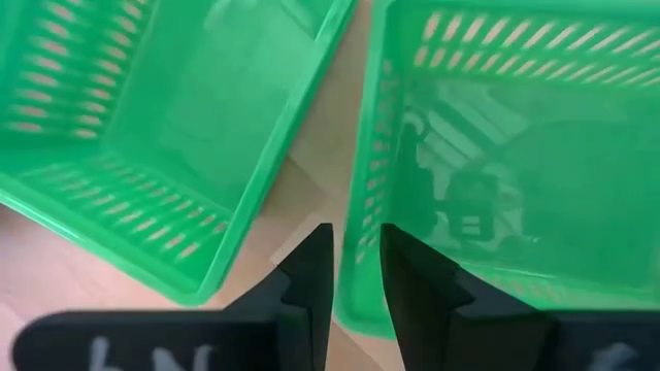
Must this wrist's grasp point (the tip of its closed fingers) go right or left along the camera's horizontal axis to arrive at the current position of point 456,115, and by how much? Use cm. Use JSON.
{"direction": "right", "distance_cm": 4.8}

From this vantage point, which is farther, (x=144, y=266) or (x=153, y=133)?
(x=153, y=133)

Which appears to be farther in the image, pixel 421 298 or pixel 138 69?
pixel 138 69

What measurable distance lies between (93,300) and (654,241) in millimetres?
289

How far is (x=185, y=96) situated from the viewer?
17.3 cm

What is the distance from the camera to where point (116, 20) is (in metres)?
0.160

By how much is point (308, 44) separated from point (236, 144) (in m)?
0.062

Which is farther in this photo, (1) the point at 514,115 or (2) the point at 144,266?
(1) the point at 514,115

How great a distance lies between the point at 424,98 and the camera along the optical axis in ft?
0.503

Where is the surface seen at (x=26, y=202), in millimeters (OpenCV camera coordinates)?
(-105, 7, 114)

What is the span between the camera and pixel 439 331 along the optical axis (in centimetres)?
6.5

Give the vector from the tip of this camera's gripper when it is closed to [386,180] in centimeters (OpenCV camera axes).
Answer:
(1.4, -2.0, 3.5)

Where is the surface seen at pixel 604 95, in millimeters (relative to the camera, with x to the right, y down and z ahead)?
(120, -38, 143)

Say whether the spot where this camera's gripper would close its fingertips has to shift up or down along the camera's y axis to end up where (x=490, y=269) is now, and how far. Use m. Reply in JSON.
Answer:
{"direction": "down", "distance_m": 0.022}

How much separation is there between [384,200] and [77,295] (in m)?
0.187

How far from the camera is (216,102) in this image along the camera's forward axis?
171 millimetres

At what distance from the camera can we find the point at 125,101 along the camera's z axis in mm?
178

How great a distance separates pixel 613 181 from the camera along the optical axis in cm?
14.6

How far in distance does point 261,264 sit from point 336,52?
0.115 metres

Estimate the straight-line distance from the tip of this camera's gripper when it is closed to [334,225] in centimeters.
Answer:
6.0

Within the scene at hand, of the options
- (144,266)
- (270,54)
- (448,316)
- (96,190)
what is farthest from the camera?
(270,54)

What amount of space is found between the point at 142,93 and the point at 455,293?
0.182 m

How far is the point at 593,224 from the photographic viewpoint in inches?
5.85

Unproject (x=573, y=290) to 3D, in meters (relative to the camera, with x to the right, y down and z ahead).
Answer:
(0.111, 0.048, 0.148)

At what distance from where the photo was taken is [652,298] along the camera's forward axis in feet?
0.479

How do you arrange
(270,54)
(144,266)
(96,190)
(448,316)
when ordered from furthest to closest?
1. (270,54)
2. (96,190)
3. (144,266)
4. (448,316)

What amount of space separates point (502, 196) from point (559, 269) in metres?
0.042
